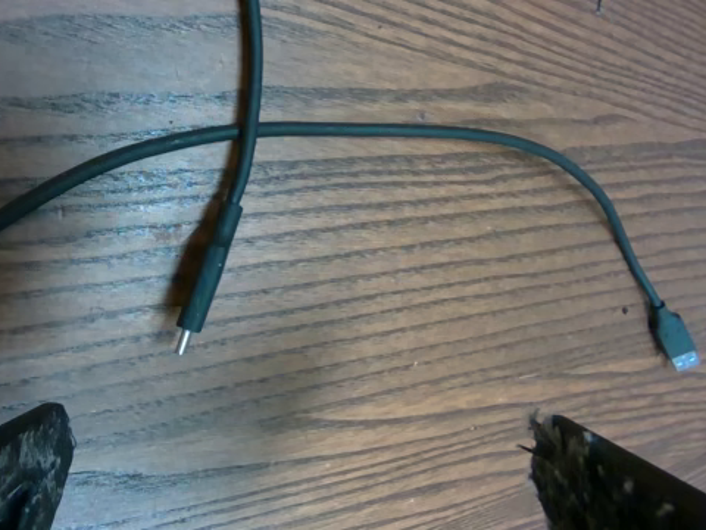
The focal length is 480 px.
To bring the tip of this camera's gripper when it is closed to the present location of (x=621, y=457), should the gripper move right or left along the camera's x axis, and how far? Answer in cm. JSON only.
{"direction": "right", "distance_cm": 5.1}

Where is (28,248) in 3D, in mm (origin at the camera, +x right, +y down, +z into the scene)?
(-77, -4, 106)

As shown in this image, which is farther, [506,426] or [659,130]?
[659,130]

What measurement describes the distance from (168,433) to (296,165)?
3.37 inches

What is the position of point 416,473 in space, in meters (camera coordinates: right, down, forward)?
(0.024, 0.081, 0.187)

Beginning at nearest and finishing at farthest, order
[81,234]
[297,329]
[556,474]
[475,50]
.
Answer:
[556,474], [81,234], [297,329], [475,50]

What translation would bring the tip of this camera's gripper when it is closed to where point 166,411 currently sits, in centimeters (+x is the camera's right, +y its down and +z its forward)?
(-4.2, 0.7, 3.5)

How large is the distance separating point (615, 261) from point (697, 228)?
78 mm

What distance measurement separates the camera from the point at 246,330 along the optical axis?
0.14 metres

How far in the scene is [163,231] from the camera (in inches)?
4.83

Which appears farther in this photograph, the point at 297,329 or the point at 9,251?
the point at 297,329

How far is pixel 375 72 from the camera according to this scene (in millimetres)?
152

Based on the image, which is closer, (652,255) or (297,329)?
(297,329)

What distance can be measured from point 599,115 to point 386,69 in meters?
0.12

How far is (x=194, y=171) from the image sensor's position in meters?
0.12

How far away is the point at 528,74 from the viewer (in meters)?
0.19

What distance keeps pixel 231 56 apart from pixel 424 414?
0.14m

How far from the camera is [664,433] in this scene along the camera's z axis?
295 millimetres

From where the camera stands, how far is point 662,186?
0.26 m

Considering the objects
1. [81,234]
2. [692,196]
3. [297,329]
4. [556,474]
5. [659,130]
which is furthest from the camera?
[692,196]

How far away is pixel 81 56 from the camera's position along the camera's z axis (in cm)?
10.7

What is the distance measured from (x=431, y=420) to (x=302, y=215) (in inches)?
3.84

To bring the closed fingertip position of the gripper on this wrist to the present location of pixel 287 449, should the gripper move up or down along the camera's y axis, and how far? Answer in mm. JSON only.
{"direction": "down", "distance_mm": 26}

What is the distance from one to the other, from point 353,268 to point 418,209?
0.03 meters

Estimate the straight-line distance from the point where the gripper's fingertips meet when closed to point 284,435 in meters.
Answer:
0.06

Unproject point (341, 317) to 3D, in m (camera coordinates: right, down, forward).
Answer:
(-0.004, 0.017, 0.158)

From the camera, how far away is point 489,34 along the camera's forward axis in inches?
6.96
